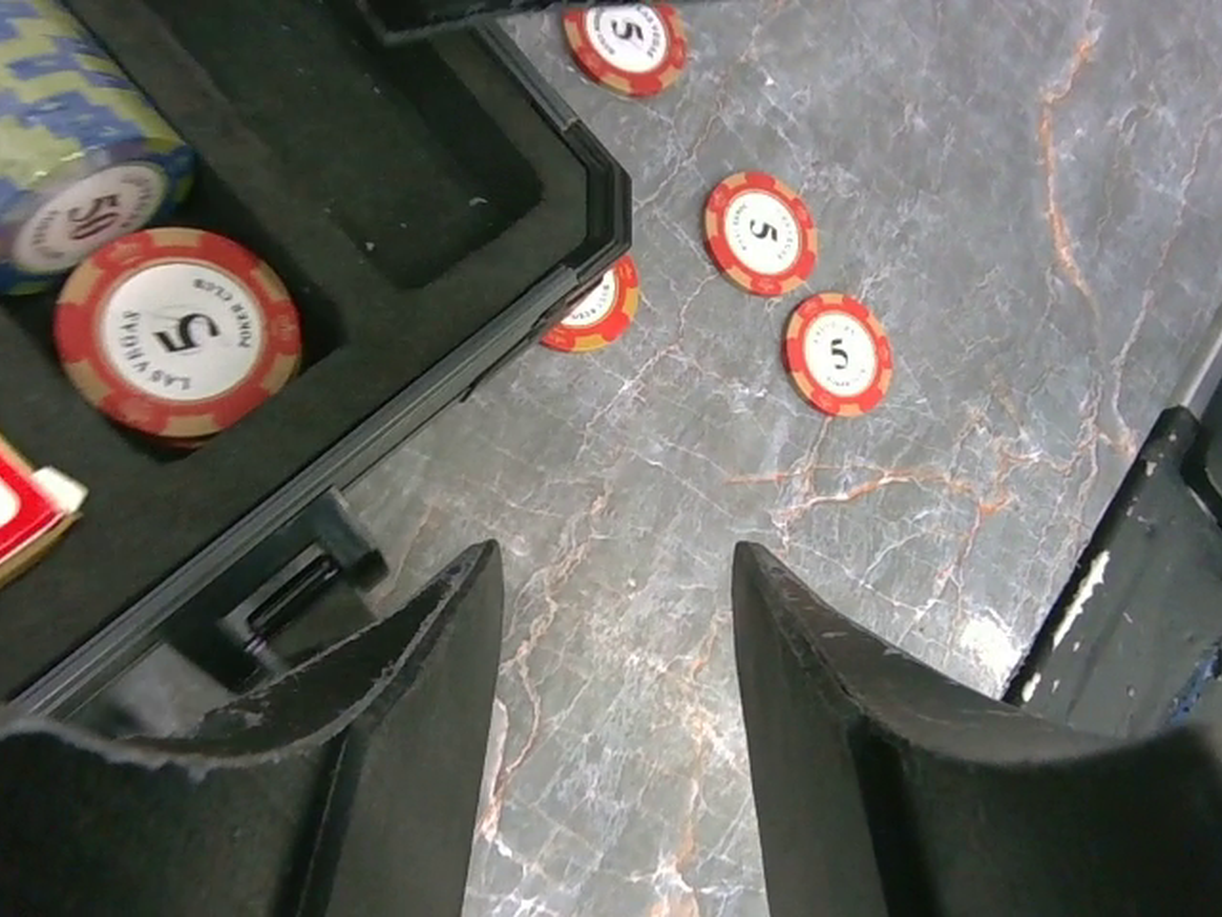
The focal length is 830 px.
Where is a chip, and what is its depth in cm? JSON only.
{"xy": [837, 344], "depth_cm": 25.8}
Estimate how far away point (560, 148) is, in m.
0.171
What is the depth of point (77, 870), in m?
0.037
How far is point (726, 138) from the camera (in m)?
0.259
